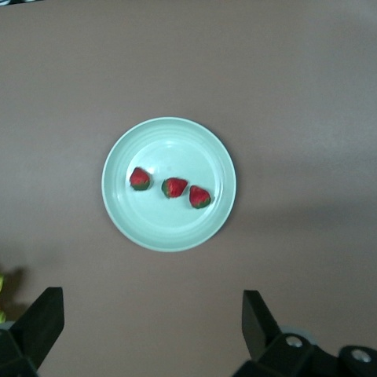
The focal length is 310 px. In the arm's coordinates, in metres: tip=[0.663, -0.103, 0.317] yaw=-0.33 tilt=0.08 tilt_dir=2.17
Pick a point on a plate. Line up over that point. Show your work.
Plate: pixel (169, 228)
Where the gripper would land: (180, 223)
Offset right in the image ≈ -0.017 m
Offset up in the image ≈ -0.007 m
Image right, in the arm's axes = (cos(yaw), sin(yaw)) = (cos(-0.33), sin(-0.33)) = (0.946, -0.324)
Image up, in the arm's axes = (-sin(yaw), cos(yaw)) = (0.324, 0.946)
Move = offset right * image right + offset up * image up = -0.017 * (0.946, -0.324) + (-0.007) * (0.324, 0.946) = (-0.018, -0.001) m
New position = tip + move = (0.663, -0.103) + (-0.018, -0.001) = (0.645, -0.104) m
Length of the move = sqrt((-0.018)^2 + (-0.001)^2) = 0.018 m
Already lined up (within 0.02 m)? 0.018 < 0.02, so yes
